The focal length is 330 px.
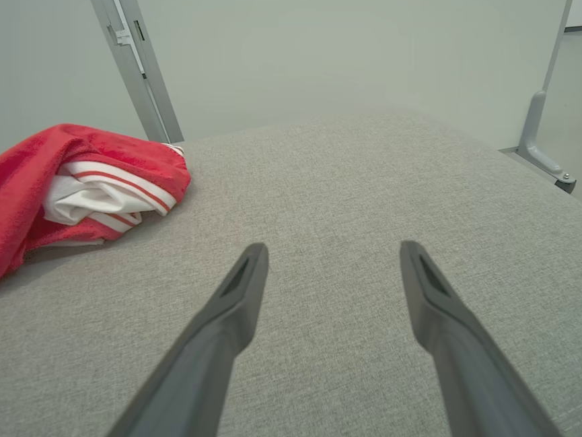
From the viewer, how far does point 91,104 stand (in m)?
0.665

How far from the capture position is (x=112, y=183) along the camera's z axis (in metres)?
0.257

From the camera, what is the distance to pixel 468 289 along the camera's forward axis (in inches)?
8.59

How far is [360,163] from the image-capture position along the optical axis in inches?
14.16

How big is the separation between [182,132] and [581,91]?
253.7 centimetres

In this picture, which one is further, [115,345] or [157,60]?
[157,60]

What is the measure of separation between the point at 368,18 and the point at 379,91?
0.159m

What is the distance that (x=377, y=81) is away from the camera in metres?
0.768

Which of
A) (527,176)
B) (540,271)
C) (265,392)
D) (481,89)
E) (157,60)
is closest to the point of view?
(265,392)

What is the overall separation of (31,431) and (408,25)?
856mm

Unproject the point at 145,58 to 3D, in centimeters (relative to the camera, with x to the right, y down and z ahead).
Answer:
(-27.2, -30.1, 64.4)

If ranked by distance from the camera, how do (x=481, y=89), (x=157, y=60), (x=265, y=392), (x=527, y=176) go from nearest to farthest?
(x=265, y=392), (x=527, y=176), (x=157, y=60), (x=481, y=89)

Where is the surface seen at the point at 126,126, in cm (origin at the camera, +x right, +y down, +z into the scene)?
(-33.2, -18.7, 70.1)

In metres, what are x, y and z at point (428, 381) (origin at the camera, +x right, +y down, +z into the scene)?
(0.077, 0.091, 0.176)

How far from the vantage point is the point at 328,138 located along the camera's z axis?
0.416 metres

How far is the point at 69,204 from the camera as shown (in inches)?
9.94

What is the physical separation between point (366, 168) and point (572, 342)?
23.0 centimetres

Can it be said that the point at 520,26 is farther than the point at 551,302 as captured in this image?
Yes

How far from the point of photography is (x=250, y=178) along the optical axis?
0.350m

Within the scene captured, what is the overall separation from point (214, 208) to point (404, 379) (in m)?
0.214

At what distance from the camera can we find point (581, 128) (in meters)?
1.607

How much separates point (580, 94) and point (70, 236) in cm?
274.6
